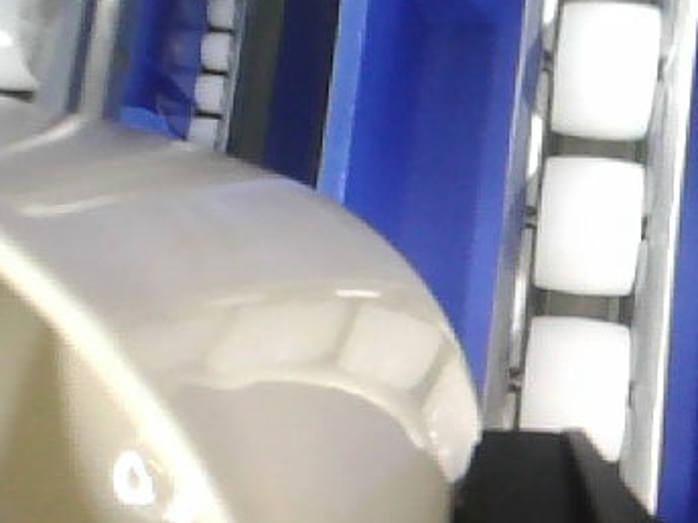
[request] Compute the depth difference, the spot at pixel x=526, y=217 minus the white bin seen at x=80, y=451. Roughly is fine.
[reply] From the camera, the spot at pixel x=526, y=217 is more distant than the white bin seen at x=80, y=451 by 6 centimetres.
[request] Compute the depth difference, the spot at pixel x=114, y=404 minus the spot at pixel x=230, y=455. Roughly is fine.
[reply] From the camera, the spot at pixel x=114, y=404 is more distant than the spot at pixel x=230, y=455 by 9 centimetres.
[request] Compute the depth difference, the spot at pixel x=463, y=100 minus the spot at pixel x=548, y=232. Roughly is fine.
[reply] From the camera, the spot at pixel x=463, y=100 is more distant than the spot at pixel x=548, y=232 by 51 centimetres.
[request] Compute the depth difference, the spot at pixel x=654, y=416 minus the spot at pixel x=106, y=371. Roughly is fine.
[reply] From the camera, the spot at pixel x=654, y=416 is more distant than the spot at pixel x=106, y=371 by 14 centimetres.
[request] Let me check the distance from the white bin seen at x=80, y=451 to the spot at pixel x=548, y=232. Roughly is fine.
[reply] From the white bin seen at x=80, y=451 to the spot at pixel x=548, y=232 it is 11 centimetres.
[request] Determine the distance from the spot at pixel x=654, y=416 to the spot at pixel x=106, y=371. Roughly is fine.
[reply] The actual distance between the spot at pixel x=654, y=416 and the spot at pixel x=106, y=371 is close to 16 centimetres.
